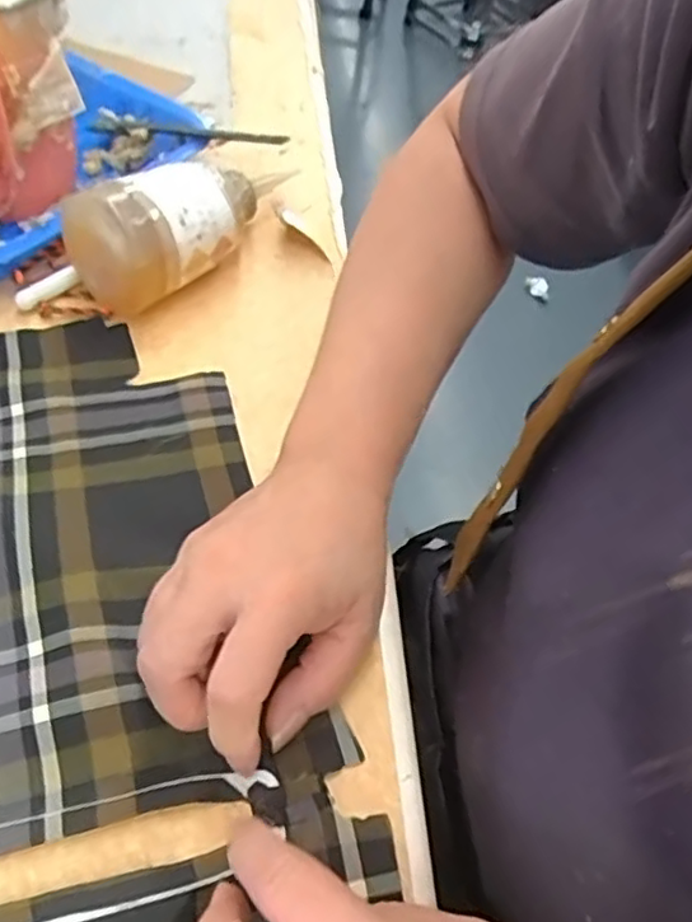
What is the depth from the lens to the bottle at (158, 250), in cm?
43.0
